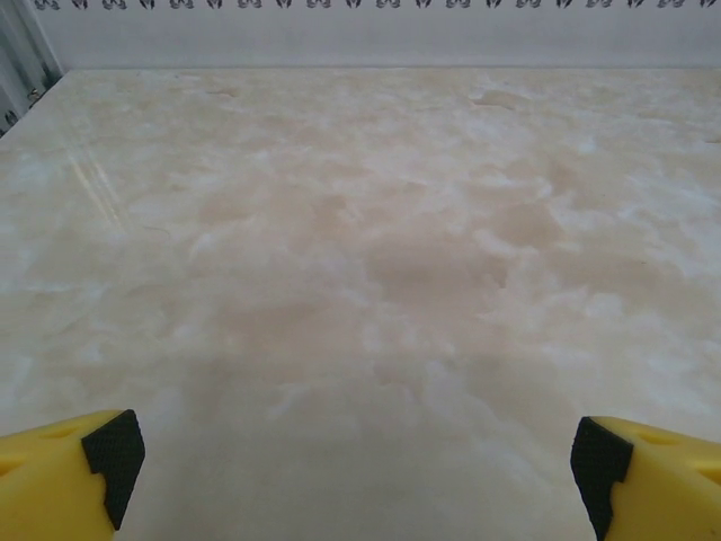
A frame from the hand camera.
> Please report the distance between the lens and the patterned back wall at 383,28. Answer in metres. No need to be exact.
approx. 0.39 metres
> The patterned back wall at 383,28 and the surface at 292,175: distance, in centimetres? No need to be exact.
approx. 20 centimetres
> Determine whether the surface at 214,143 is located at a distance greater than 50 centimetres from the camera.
nope
